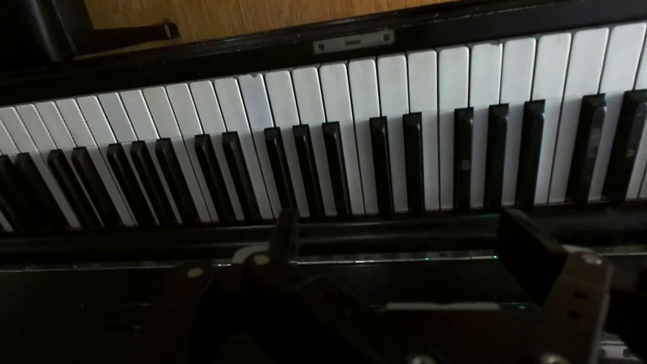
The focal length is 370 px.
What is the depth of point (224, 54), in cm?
32.9
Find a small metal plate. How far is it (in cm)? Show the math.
Location: (378, 38)
Edges: (313, 47), (394, 36)
Apparent span = sqrt((394 - 313)**2 + (47 - 36)**2) = 82 px
Real span ~ 6.8 cm
Distance = focal length * real span / apparent span = 370 * 6.8 / 82 = 30.7 cm
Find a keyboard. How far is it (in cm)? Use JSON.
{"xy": [410, 112], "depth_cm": 31.1}
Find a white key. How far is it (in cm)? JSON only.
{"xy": [452, 56], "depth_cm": 28.5}
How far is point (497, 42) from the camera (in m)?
0.282
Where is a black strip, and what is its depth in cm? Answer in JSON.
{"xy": [594, 104], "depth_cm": 28.2}
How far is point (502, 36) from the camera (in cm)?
29.2
